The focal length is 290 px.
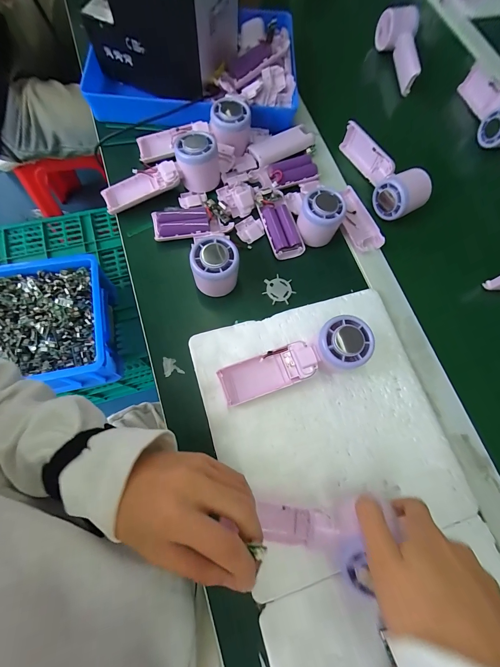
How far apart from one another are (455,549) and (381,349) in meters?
0.196

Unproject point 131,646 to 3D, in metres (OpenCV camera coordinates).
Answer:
(-0.098, 0.260, 0.238)

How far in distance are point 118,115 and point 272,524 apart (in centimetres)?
55.5

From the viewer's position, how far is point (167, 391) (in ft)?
1.106

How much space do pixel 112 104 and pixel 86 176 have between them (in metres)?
0.866

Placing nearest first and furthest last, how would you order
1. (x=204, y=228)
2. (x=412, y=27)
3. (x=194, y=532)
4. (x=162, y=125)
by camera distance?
(x=194, y=532) → (x=204, y=228) → (x=162, y=125) → (x=412, y=27)

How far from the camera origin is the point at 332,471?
303mm

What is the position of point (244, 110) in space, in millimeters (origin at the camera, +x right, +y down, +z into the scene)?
(-7, -306, 393)

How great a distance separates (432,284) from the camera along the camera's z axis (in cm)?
69.2

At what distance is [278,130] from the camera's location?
44.4 cm

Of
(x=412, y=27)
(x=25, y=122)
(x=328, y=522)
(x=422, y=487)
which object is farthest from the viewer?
(x=25, y=122)

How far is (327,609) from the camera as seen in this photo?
0.267m

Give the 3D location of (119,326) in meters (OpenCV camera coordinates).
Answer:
(-0.310, -0.017, 0.681)

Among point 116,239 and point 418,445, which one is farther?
point 116,239

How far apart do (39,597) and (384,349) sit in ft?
1.225

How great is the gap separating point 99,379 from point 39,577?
1.534 ft

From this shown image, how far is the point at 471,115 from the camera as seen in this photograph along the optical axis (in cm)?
50.5

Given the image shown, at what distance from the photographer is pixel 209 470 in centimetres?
23.5

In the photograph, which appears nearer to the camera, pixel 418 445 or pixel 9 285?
pixel 418 445

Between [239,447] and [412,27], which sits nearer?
[239,447]

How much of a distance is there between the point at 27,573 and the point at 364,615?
0.281m

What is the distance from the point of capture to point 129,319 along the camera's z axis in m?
0.684

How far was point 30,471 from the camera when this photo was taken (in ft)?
0.819
